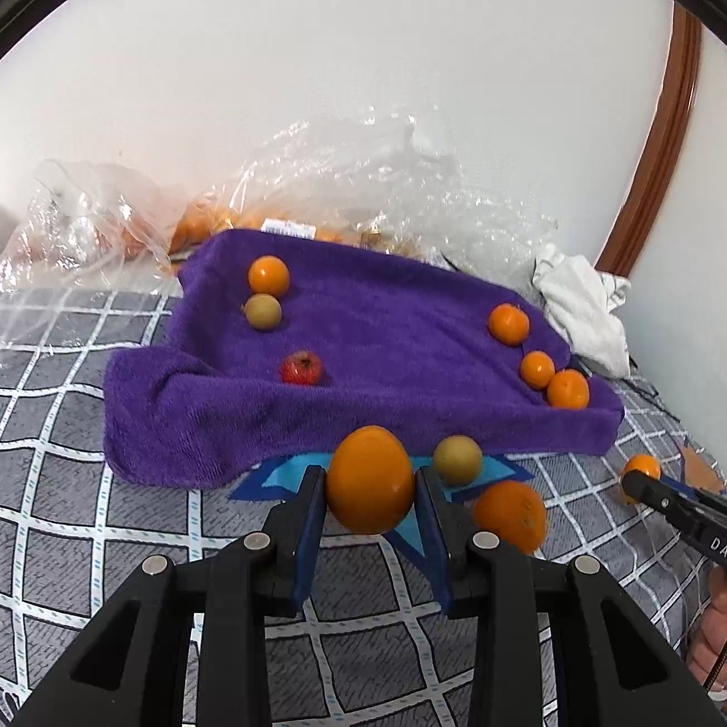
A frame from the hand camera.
<question>Which is nearer to us in this shot, the smooth oval orange fruit at (370, 488) or the yellow-green fruit at (457, 463)?</question>
<answer>smooth oval orange fruit</answer>
<question>Give your best guess for how wide the smooth oval orange fruit at (370, 488) is. (in centimetres) Just the number.</question>
<answer>2.9</answer>
